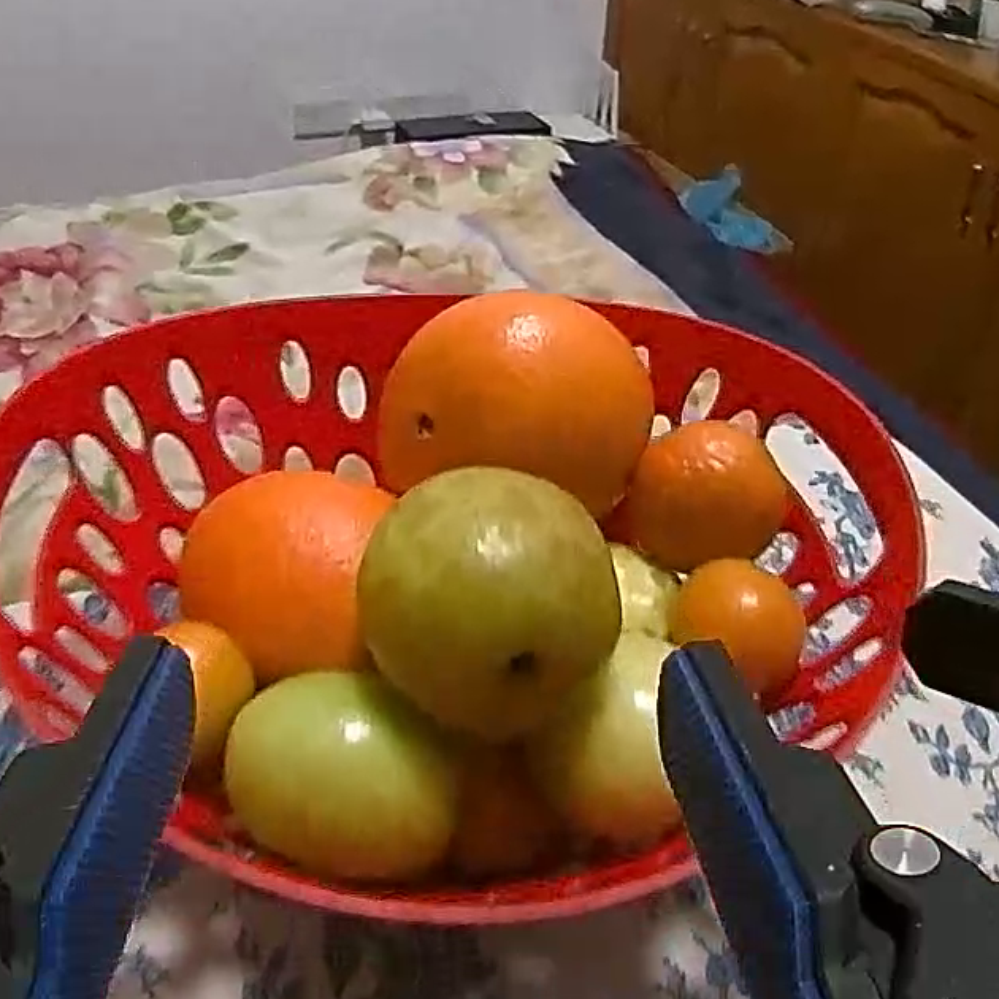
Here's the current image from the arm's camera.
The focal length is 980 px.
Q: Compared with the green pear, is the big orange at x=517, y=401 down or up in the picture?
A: Up
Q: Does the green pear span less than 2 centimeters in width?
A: No
